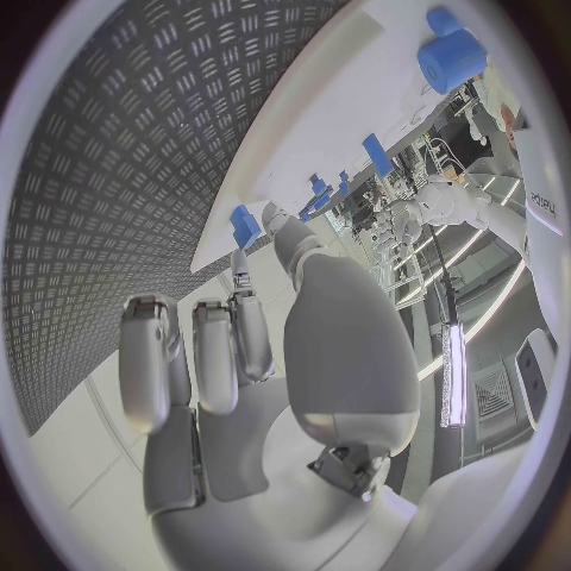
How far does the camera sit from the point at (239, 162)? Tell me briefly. Estimated at 3.4 inches.
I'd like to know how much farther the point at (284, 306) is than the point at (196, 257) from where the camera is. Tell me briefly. Close to 48.3 inches.
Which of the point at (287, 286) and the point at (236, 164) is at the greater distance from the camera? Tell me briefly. Looks like the point at (287, 286).
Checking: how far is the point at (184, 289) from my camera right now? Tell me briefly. It's roughly 8.9 inches from the lens.
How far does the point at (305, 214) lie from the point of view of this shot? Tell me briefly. About 12.2 inches.
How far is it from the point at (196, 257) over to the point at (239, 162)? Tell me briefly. Somewhere around 4.0 inches.
